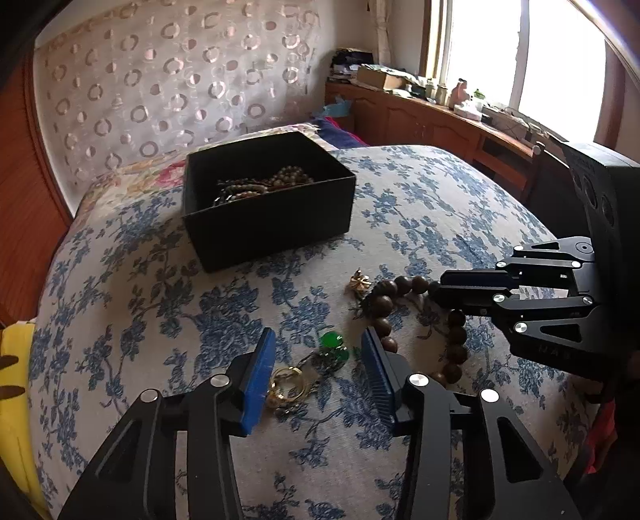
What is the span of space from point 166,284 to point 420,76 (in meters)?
2.12

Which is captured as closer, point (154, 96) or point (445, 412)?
point (445, 412)

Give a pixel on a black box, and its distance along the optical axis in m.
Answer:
[268, 200], 0.154 m

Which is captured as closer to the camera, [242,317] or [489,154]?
[242,317]

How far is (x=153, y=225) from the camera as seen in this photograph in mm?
221

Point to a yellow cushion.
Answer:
(16,360)

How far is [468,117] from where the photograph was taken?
3.245 feet

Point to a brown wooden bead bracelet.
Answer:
[416,320]

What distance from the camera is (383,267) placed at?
0.621ft

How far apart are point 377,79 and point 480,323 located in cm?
183.7

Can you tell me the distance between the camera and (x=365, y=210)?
0.782 ft

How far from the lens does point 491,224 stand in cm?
24.2

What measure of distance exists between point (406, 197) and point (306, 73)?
6.891 feet

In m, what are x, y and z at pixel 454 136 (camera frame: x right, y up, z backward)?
(0.747, 0.752, -1.058)

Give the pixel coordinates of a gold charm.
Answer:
[359,280]

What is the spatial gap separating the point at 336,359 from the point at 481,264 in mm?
167

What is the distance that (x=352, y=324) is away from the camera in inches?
6.14

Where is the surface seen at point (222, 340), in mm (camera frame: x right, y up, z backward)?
(-62, -43, -145)

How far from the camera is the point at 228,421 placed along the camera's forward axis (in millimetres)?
60

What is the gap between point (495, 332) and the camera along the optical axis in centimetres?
15.0

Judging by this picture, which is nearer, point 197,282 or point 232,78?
point 197,282
